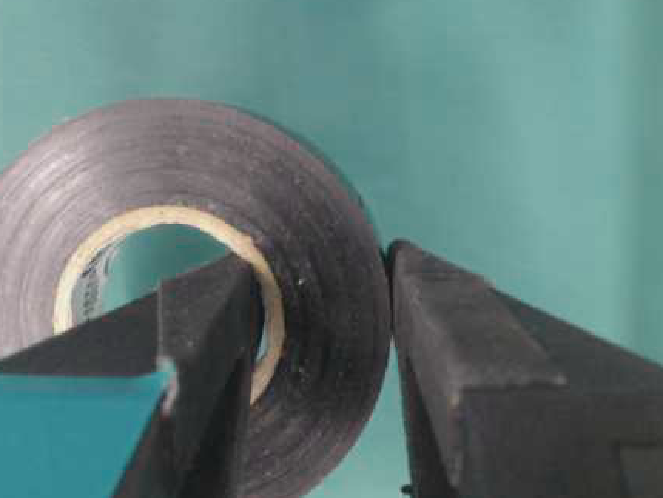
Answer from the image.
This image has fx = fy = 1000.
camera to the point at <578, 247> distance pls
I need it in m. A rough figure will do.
0.22 m

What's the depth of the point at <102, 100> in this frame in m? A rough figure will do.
0.21 m

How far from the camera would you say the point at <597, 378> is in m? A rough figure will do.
0.09 m

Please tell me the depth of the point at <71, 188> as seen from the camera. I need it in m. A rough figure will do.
0.14 m

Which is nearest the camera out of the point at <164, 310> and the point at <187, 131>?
The point at <164, 310>

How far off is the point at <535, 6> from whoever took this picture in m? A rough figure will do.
0.22 m

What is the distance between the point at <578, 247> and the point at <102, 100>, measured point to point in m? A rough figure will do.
0.11 m

